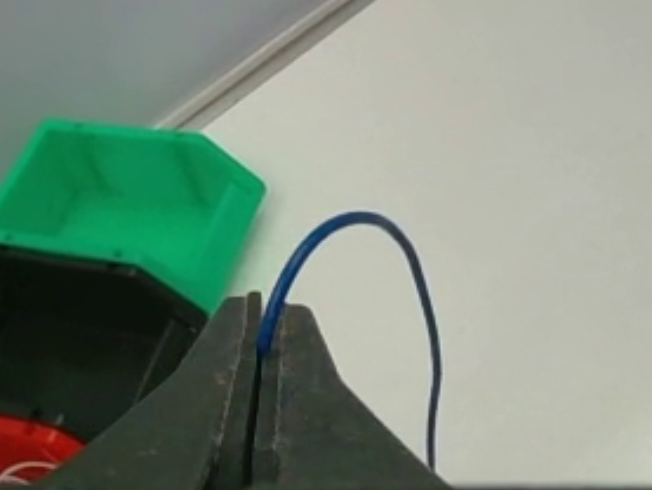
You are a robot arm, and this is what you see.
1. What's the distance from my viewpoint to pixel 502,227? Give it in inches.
26.6
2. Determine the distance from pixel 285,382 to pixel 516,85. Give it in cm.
69.6
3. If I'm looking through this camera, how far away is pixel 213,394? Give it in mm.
99
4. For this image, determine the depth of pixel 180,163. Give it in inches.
27.5
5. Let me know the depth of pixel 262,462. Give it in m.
0.082
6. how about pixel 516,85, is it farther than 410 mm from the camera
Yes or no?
Yes
